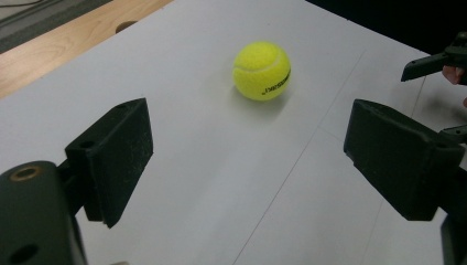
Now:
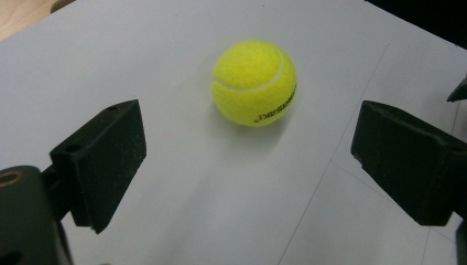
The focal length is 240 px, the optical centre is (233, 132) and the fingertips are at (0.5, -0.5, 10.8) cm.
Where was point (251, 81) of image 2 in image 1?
[259, 65]
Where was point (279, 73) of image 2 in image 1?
[277, 60]
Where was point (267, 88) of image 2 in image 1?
[270, 69]
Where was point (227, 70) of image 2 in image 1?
[244, 59]
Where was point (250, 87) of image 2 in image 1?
[259, 69]
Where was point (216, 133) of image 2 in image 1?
[235, 106]
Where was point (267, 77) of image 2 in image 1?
[269, 62]
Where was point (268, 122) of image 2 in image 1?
[271, 95]
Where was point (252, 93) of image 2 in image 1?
[260, 72]
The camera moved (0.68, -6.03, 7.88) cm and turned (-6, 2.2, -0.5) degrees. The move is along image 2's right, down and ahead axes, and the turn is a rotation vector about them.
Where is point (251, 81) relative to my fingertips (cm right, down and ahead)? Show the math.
In image 1: (259, 65)
Lens distortion: small
Corrected for the turn = (259, 65) rotated by (6, -2.2, 0.5) degrees = (251, 37)
Shift in y = 37 − 81 = -44 px
Pixels from centre = 37 − 132 = -95 px
Depth = (focal length × move down − pixels from centre × move ahead) / shift = (240 × (-6.03) − (-95) × 7.88) / (-44) = (-1447.2 − (-748.6)) / (-44) = -698.6 / (-44) = 15.9 cm
Right of the camera = (x − centre x) × depth / focal length = (251 − 233) × 15.9 / 240 = 1.2 cm
Down from the camera = (y − centre y) × depth / focal length = (81 − 132) × 15.9 / 240 = -3.4 cm
From the fingertips = (right, down, depth) − fingertips = (1.2, -3.4, 15.9) − (0.5, -0.5, 10.8) = (0.7, -2.9, 5.1) cm
Between the fingers? no
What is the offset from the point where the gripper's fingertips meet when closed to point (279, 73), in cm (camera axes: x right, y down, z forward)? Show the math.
In image 1: (277, 60)
Lens distortion: small
Corrected for the turn = (277, 60) rotated by (6, -2.2, 0.5) degrees = (270, 33)
Shift in y = 33 − 73 = -40 px
Pixels from centre = 33 − 132 = -99 px
Depth = (focal length × move down − pixels from centre × move ahead) / shift = (240 × (-6.03) − (-99) × 7.88) / (-40) = (-1447.2 − (-780.12)) / (-40) = -667.08 / (-40) = 16.7 cm
Right of the camera = (x − centre x) × depth / focal length = (279 − 233) × 16.7 / 240 = 3.2 cm
Down from the camera = (y − centre y) × depth / focal length = (73 − 132) × 16.7 / 240 = -4.1 cm
From the fingertips = (right, down, depth) − fingertips = (3.2, -4.1, 16.7) − (0.5, -0.5, 10.8) = (2.7, -3.6, 5.9) cm
Between the fingers? no
